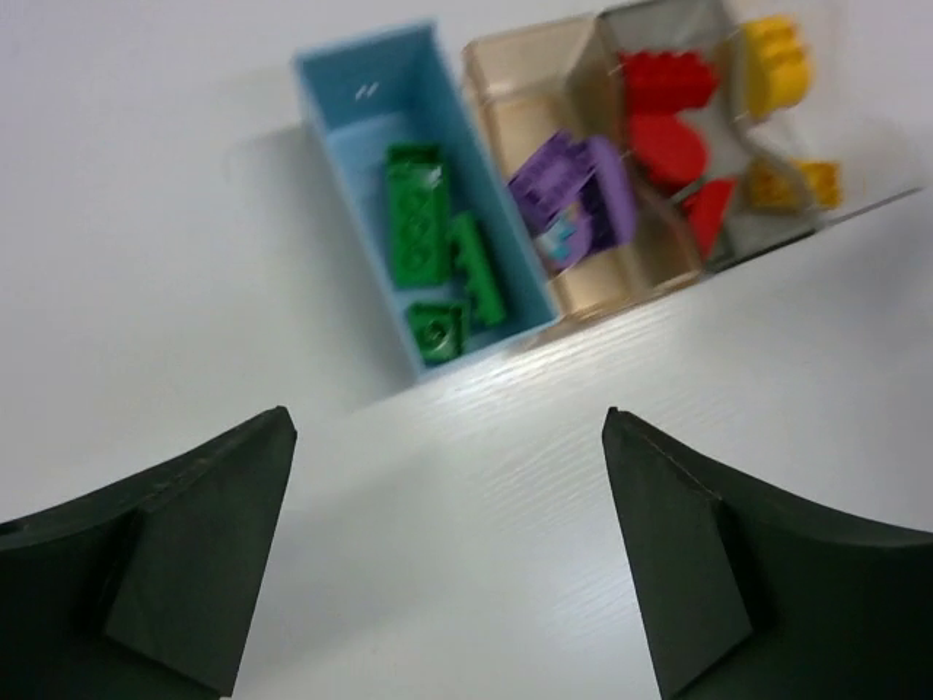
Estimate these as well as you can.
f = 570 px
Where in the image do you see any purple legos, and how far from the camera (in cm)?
<576, 199>, 33.0 cm
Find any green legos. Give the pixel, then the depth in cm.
<424, 234>, 32.3 cm
